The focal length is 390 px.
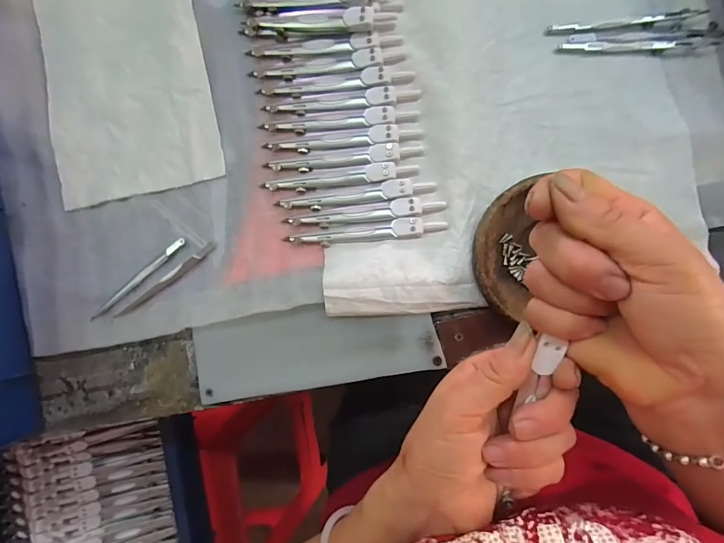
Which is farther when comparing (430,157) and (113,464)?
(113,464)

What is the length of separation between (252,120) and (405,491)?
298 millimetres

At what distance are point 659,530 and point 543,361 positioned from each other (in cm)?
9.1

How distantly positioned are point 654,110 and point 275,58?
11.89 inches

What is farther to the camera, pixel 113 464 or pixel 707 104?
pixel 113 464

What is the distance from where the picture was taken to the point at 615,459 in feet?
0.98

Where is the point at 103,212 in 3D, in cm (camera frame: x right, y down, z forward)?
(-22.9, -5.2, 34.8)

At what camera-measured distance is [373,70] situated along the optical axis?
31.5cm

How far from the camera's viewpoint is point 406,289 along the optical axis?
11.83 inches

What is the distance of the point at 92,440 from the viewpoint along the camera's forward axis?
451 millimetres

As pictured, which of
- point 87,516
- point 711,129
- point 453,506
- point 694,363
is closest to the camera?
point 694,363

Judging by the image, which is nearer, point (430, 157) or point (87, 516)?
point (430, 157)

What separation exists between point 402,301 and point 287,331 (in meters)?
0.10

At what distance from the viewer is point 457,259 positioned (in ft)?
0.98

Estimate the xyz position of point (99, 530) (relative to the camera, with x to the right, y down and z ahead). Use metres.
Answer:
(-0.306, 0.302, 0.458)

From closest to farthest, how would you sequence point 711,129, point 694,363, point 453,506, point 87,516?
point 694,363 < point 453,506 < point 711,129 < point 87,516

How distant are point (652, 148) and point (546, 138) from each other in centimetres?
7.5

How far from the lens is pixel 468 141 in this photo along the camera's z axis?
30.2 cm

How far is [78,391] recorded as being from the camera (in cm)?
35.0

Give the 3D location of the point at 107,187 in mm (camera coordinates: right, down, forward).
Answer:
(-222, -74, 343)

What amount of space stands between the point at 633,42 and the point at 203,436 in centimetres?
61.3

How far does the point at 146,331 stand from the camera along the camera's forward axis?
1.106ft

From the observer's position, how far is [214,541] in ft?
1.70
